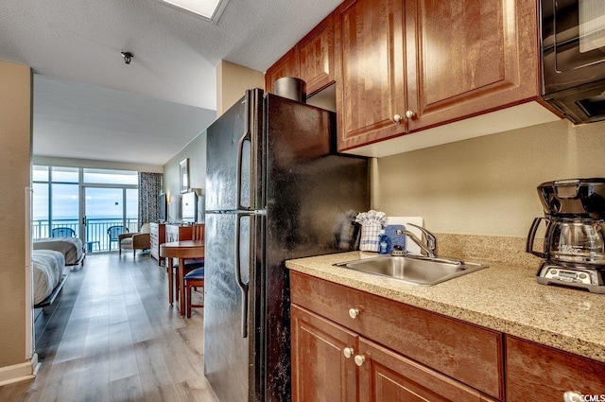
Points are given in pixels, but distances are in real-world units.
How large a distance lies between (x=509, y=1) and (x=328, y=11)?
97 cm

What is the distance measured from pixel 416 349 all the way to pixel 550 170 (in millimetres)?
925

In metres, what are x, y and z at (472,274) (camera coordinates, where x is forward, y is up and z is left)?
(1.07, -0.28, -0.64)

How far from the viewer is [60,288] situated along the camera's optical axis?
347cm

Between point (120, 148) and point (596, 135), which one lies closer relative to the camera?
point (596, 135)

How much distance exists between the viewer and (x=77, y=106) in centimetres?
391

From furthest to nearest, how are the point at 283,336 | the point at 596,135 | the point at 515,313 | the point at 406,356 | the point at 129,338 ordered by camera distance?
the point at 129,338, the point at 283,336, the point at 596,135, the point at 406,356, the point at 515,313

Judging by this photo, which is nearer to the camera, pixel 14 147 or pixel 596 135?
pixel 596 135

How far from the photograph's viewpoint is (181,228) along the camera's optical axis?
480 centimetres

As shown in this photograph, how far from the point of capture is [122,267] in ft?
19.1

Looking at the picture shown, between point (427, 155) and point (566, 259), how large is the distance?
80 cm

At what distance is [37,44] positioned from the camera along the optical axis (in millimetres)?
1854

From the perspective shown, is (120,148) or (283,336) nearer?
(283,336)

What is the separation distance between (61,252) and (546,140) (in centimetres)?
608

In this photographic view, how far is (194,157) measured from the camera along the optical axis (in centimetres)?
598

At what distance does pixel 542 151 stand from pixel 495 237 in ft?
1.32

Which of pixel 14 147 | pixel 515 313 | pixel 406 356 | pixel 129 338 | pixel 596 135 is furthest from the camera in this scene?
pixel 129 338

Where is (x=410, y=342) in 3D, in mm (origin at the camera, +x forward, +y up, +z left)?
(854, -425, -324)

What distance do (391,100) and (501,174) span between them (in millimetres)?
598

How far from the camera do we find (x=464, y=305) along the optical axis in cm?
74

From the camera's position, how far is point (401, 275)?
4.82 ft

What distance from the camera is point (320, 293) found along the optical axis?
47.3 inches

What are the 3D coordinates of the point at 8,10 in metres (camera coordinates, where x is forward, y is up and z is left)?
(1.55, 1.03, 1.59)
